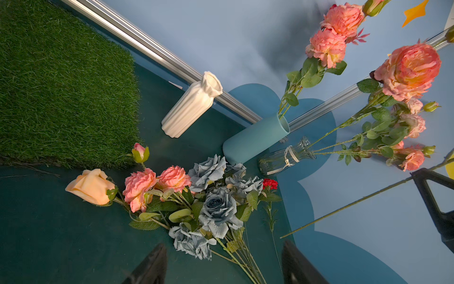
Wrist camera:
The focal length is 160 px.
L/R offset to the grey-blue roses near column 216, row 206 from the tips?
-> 0.6 in left
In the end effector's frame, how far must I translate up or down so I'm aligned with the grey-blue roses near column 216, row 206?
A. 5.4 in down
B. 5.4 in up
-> A. 5.4 in down
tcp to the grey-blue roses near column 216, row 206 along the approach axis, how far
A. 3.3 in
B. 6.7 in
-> B. 6.7 in
